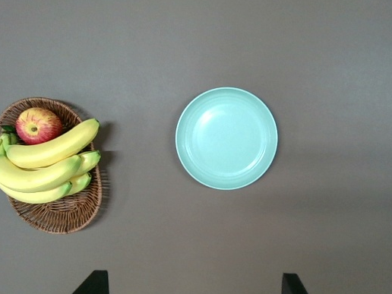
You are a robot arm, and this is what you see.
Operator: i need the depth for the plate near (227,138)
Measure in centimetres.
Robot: Its depth is about 59.4 cm.
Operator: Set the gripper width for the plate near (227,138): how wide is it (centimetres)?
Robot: I'd put it at 20.1 cm.
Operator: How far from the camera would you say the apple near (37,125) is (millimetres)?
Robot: 536 mm from the camera.
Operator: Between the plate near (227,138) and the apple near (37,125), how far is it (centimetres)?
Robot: Roughly 35.6 cm in a straight line.
